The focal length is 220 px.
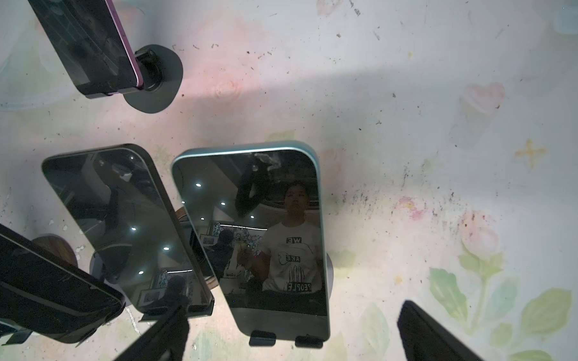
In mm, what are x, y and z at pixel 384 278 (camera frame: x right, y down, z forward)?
(99, 95, 220)

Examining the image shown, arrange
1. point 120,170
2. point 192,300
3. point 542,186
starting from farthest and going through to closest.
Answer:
point 542,186, point 192,300, point 120,170

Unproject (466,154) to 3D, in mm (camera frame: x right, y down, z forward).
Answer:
(181, -25, 222)

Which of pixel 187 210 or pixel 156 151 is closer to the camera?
pixel 187 210

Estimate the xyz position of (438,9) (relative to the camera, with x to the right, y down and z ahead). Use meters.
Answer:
(0.162, -0.174, 0.244)

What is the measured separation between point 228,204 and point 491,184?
256 mm

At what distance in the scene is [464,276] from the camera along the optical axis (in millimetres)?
210

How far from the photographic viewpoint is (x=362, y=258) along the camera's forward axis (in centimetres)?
22.5

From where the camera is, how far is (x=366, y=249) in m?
0.225

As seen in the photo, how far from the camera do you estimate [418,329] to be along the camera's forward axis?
0.076m

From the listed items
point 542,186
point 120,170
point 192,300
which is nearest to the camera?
point 120,170

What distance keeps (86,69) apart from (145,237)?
0.589 feet

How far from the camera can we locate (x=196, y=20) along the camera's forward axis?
285 mm

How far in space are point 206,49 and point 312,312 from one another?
0.296m

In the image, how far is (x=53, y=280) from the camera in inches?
6.94

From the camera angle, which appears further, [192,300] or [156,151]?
[156,151]

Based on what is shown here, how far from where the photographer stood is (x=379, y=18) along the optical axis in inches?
9.89

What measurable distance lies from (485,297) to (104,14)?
0.430 meters

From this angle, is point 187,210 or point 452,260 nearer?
point 187,210

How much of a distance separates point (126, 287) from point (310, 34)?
30.4 cm

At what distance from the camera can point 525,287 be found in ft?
0.661

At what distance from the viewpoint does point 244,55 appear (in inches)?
10.60

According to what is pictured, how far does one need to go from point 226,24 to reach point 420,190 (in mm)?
291
